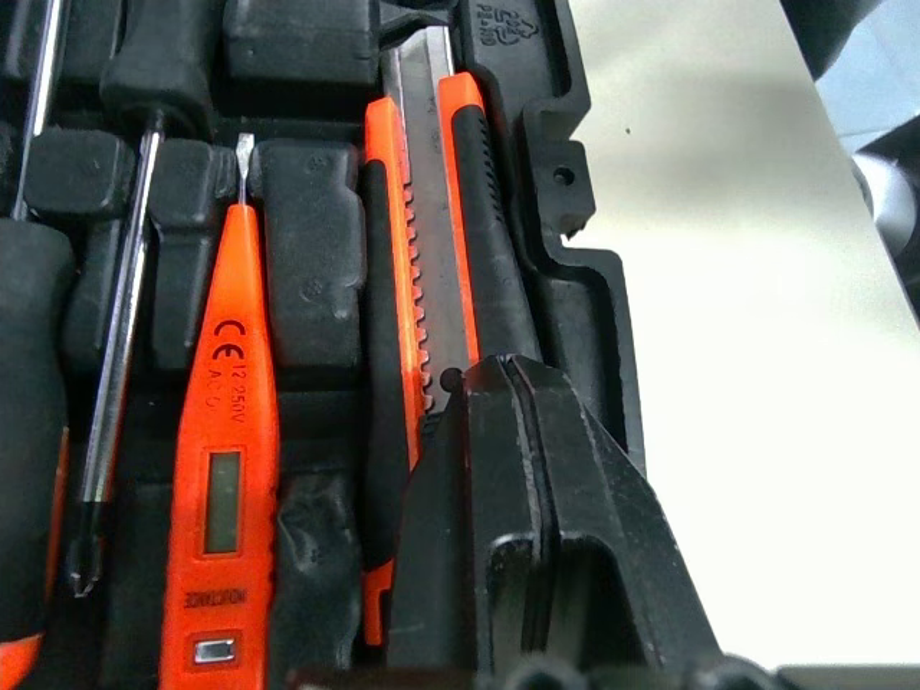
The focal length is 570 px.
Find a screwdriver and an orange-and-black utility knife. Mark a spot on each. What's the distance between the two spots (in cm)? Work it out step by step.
Screwdriver: at (222, 535), depth ~ 9.4 cm
Orange-and-black utility knife: at (446, 298), depth ~ 11.7 cm
Offset in the image plane ~ 5.5 cm
Depth offset = 11.7 - 9.4 = 2.3 cm
Total distance = sqrt(offset in the image plane**2 + depth offset**2) = sqrt(5.5**2 + 2.3**2) = 6.0 cm
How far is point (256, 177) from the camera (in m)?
0.119
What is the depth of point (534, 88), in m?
0.136
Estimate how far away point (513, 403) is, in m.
0.075
